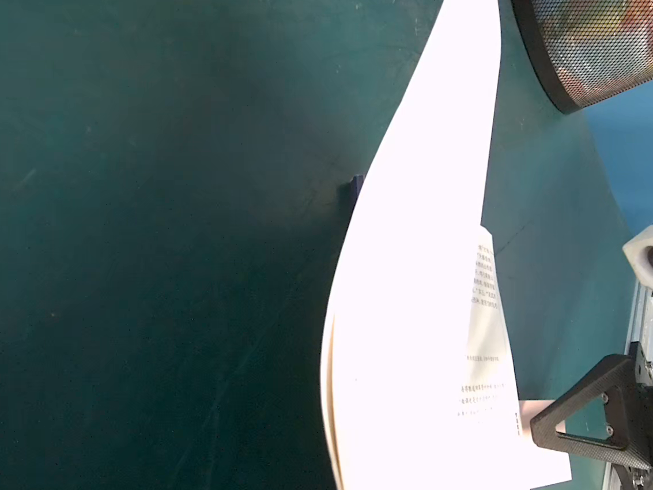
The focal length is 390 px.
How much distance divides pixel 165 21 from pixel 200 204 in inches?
2.34

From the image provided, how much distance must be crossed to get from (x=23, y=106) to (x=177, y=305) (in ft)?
0.204

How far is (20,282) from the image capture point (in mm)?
105

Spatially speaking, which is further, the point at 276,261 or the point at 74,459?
the point at 276,261

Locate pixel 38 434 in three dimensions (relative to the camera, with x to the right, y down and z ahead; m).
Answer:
(-0.069, 0.043, 0.100)

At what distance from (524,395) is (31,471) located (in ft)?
0.838

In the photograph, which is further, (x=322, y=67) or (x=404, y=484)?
(x=322, y=67)

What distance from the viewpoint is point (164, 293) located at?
0.123 meters

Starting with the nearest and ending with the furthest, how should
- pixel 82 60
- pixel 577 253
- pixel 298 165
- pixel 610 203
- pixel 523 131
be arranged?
pixel 82 60
pixel 298 165
pixel 523 131
pixel 577 253
pixel 610 203

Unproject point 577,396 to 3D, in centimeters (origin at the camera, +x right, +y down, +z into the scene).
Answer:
(15.4, 8.7, 21.5)

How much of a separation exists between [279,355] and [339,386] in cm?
5.3

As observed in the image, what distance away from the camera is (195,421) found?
0.121m

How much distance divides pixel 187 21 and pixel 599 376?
0.271 metres

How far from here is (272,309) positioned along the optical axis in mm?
144

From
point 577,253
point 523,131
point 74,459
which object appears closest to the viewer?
point 74,459

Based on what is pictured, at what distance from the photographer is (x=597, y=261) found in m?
0.394

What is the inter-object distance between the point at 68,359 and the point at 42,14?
0.292 feet

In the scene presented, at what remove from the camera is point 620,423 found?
213 mm

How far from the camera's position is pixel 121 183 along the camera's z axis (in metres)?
0.123

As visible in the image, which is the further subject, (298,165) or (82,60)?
(298,165)

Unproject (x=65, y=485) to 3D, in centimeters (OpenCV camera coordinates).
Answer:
(-6.3, 5.6, 10.0)

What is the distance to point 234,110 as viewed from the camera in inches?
5.97

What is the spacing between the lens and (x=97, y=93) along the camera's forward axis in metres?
0.125
